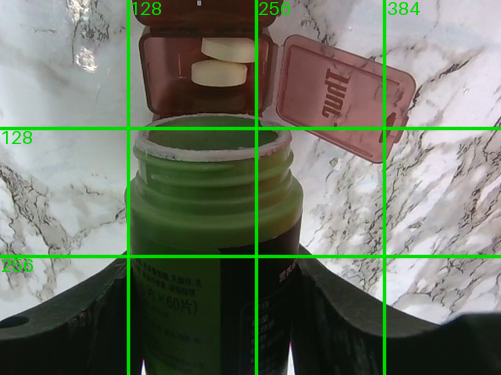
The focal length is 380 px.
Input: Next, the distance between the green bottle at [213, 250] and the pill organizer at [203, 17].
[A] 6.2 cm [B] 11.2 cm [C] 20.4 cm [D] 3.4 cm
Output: A
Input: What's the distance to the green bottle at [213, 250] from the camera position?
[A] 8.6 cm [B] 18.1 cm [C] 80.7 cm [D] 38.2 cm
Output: A
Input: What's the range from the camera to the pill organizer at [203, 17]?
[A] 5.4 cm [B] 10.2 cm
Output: B
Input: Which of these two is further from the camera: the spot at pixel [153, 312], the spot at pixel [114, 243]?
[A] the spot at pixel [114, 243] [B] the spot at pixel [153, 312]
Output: A
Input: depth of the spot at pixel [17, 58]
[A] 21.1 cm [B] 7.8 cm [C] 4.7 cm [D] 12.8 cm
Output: D
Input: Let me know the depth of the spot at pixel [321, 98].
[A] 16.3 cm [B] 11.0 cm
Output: B
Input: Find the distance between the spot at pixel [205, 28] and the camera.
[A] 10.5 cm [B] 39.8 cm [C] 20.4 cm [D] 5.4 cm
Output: A
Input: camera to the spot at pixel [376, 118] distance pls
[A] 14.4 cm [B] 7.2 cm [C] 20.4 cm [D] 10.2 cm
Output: D
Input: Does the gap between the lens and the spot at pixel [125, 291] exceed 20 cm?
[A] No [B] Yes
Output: A
